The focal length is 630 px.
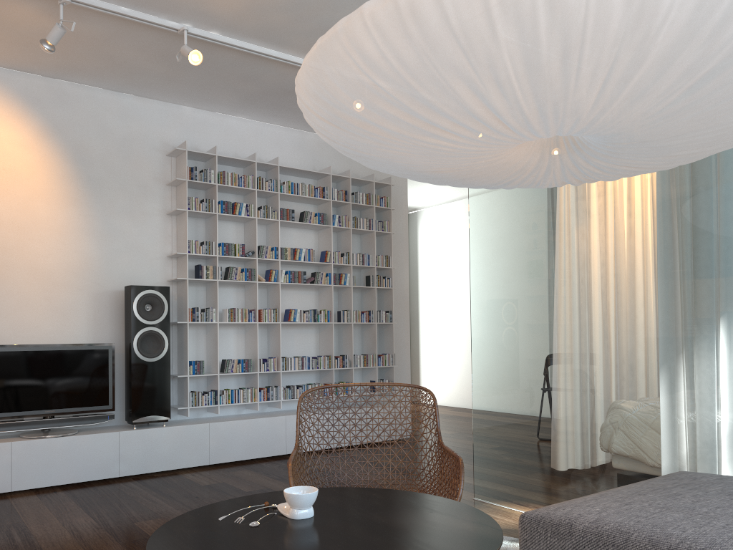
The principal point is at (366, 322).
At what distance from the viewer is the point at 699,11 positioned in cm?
117

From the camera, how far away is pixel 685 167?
267 cm

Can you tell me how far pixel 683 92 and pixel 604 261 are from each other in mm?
1647

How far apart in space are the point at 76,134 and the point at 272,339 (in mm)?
2112

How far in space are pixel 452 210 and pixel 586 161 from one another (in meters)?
6.71

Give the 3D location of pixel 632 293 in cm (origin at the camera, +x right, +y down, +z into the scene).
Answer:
(120, -13, 286)

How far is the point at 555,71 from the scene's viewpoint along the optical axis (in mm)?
1309

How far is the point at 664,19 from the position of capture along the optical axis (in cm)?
118

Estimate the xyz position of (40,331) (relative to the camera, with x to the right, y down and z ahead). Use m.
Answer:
(-2.24, 0.06, 4.35)

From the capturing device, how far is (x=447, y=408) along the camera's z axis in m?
8.30

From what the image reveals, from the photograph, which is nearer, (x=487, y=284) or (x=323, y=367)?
(x=487, y=284)

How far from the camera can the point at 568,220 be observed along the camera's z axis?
10.3ft

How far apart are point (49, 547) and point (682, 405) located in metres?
2.88

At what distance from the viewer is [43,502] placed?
147 inches

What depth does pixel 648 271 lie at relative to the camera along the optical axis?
280 centimetres

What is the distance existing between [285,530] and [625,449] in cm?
193

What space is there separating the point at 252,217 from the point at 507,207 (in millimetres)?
2339

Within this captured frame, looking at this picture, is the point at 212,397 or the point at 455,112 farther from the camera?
the point at 212,397

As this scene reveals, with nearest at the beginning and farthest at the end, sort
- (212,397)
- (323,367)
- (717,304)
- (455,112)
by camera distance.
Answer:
1. (455,112)
2. (717,304)
3. (212,397)
4. (323,367)

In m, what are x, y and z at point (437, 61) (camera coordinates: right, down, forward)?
(0.15, -0.55, 1.33)

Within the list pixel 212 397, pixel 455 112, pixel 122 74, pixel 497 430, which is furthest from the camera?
pixel 212 397

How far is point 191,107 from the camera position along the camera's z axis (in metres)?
5.03

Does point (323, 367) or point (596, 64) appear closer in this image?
point (596, 64)
